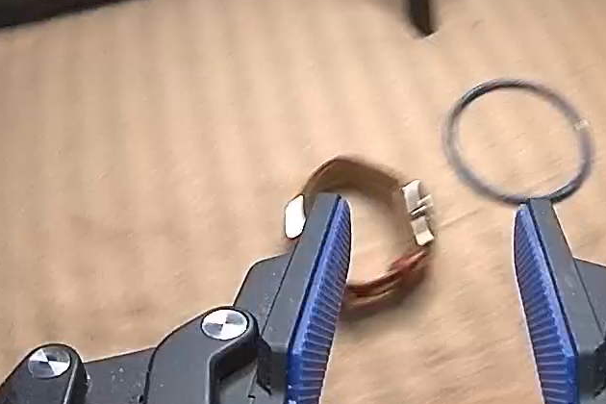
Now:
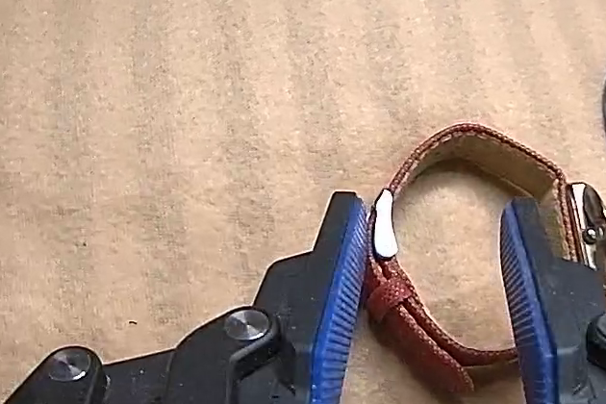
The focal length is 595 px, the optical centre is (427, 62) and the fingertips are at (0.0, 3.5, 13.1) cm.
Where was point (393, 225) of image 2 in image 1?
[304, 220]
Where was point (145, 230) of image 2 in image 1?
[169, 236]
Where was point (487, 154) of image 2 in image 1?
[356, 174]
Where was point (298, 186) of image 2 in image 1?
[248, 204]
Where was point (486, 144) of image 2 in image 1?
[354, 168]
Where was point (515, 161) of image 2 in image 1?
[373, 176]
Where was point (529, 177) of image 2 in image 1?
[383, 185]
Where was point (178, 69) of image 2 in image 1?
[174, 151]
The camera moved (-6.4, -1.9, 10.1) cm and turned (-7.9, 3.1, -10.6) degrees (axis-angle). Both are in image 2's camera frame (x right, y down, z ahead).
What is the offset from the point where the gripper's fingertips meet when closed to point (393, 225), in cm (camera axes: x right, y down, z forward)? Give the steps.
Same point in image 1: (304, 220)
Lens distortion: small
With the camera's turn undone = (304, 220) rotated by (7.9, -3.1, 10.6) degrees = (254, 109)
Parallax in x = 254 - 393 = -139 px
Pixels from centre = 254 - 427 = -173 px
Depth = (focal length * move right - pixels from centre * move ahead) / parallax = (595 * (-6.4) - (-173) * 10.1) / (-139) = (-3808 - (-1747.3)) / (-139) = -2060.7 / (-139) = 14.8 cm
Right of the camera: about -0.9 cm
Down from the camera: about 4.2 cm
Offset = (right, down, depth) - fingertips = (-0.9, 4.2, 14.8) - (0.0, 3.5, 13.1) = (-0.9, 0.7, 1.7) cm
If I closed now, would that point be between the fingertips? no
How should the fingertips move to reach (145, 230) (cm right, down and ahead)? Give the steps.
Same point in image 1: (169, 236)
Lens distortion: noticeable, but triangulation still works here
With the camera's turn undone = (169, 236) rotated by (7.9, -3.1, 10.6) degrees = (117, 101)
Parallax in y = 101 - 230 = -129 px
Pixels from centre = 101 - 62 = 39 px
Depth = (focal length * move down - pixels from centre * move ahead) / parallax = (595 * (-1.9) - 39 * 10.1) / (-129) = (-1130.5 - 393.9) / (-129) = -1524.4 / (-129) = 11.8 cm
Right of the camera: about -6.3 cm
Down from the camera: about 3.7 cm
Offset = (right, down, depth) - fingertips = (-6.3, 3.7, 11.8) - (0.0, 3.5, 13.1) = (-6.3, 0.2, -1.3) cm
If I closed now, would that point be between the fingertips? no
